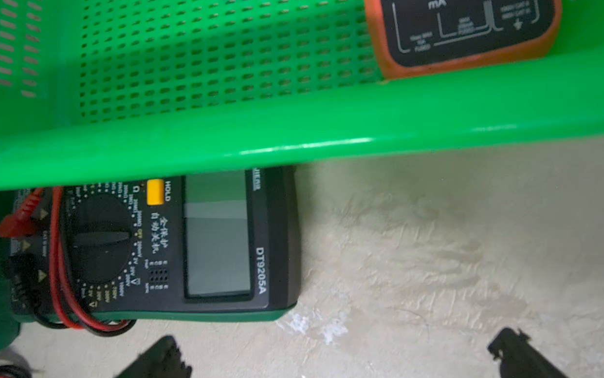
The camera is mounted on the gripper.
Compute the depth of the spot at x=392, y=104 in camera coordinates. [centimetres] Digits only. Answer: 7.3
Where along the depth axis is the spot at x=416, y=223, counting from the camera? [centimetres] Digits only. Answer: 16.3
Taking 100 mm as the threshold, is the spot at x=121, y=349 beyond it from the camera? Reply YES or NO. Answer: YES
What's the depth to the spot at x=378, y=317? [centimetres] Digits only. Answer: 16.8
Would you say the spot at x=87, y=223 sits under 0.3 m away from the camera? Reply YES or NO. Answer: YES
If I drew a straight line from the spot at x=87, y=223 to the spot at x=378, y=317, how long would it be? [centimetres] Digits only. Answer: 16.7
